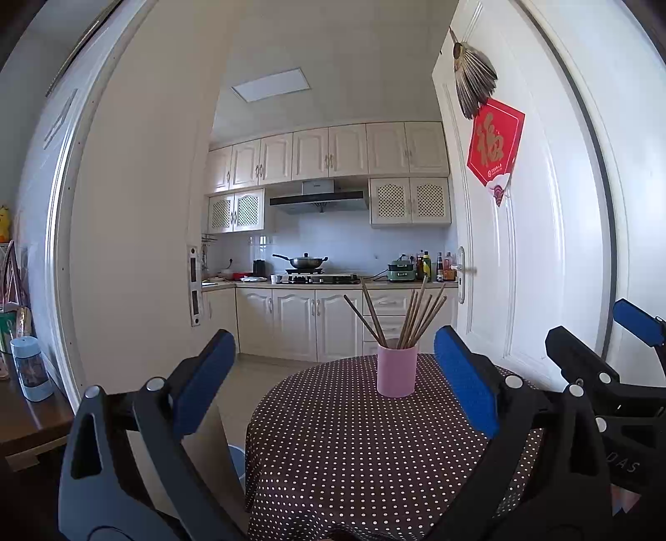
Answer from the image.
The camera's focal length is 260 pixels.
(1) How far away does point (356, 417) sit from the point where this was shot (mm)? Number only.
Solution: 394
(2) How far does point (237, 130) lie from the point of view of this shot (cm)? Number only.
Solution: 232.6
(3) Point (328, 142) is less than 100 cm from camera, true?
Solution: No.
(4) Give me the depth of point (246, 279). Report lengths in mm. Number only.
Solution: 2490
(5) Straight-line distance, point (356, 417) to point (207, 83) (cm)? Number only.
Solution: 70.7
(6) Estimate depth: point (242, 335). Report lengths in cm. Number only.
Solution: 234.4
